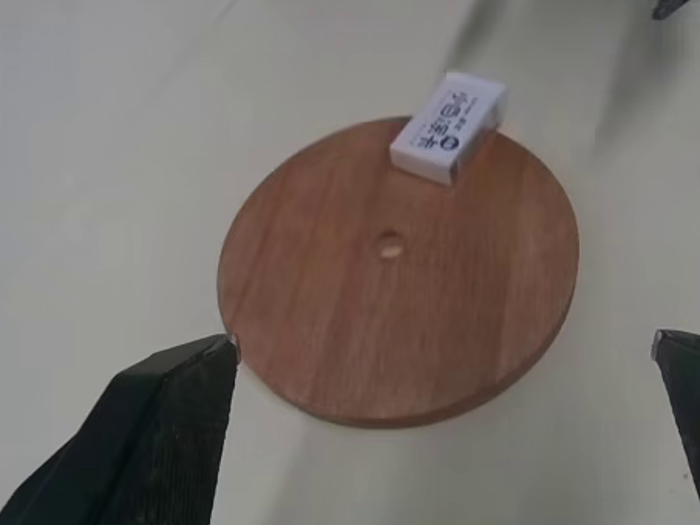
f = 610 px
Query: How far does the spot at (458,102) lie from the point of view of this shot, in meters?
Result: 0.254 m
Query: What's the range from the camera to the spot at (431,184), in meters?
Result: 0.249 m
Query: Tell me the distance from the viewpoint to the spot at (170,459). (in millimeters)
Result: 74 mm
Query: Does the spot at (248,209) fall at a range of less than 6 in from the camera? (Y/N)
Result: N
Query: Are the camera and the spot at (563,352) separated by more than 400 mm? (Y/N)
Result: N
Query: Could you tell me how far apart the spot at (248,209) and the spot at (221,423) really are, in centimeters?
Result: 17.9 cm
